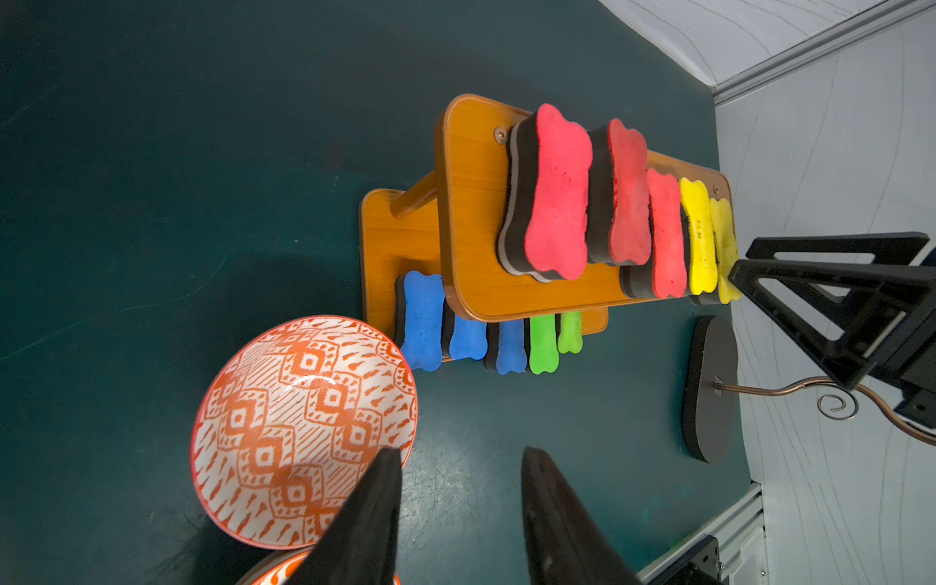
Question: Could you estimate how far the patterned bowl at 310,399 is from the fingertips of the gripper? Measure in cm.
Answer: 16.4 cm

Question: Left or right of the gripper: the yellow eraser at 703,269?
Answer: right

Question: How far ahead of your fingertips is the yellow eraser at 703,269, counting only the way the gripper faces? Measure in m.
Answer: 0.125 m

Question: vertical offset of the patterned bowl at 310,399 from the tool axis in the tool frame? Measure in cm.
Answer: 7.7 cm down

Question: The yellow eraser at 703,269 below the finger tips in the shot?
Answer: no

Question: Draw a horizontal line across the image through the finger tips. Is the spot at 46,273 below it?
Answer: no

